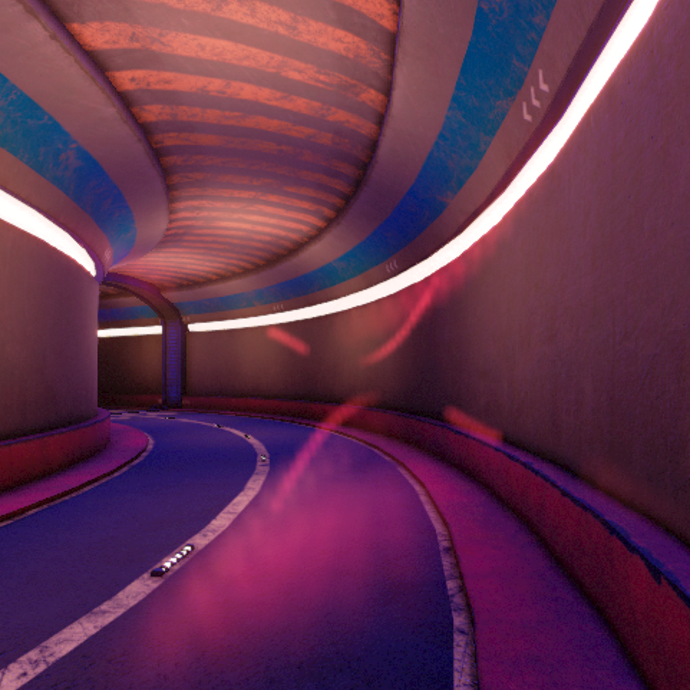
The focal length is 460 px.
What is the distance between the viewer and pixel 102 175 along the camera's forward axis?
17.1 m

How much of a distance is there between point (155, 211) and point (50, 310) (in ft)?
24.9

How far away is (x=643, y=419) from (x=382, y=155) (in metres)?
13.4

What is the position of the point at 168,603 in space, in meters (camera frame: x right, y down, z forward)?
(-2.50, 3.70, 6.42)

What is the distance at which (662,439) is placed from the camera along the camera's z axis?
527 cm

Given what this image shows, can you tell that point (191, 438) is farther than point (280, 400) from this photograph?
No

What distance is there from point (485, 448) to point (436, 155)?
927 cm

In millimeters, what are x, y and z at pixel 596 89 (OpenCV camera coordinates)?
(4476, -4492, 8279)

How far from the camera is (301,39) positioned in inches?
498

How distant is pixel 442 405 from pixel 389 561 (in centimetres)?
1134

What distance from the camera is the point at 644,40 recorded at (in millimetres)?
5973

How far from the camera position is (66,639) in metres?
5.57

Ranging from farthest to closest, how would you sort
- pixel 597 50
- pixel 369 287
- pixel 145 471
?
pixel 369 287 → pixel 145 471 → pixel 597 50

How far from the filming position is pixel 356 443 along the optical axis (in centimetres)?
2185

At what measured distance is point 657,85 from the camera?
18.7 ft

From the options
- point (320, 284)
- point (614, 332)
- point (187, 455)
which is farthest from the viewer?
point (320, 284)

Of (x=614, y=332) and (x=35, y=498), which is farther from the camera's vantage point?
(x=35, y=498)

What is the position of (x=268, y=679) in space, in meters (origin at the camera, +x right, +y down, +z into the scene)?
(-0.80, 3.58, 4.69)

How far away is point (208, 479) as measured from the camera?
1436cm

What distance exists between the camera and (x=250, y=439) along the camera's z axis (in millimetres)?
23645

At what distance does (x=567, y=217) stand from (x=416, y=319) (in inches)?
515

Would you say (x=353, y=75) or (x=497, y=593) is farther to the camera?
(x=353, y=75)

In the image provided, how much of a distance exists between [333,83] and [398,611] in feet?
46.4
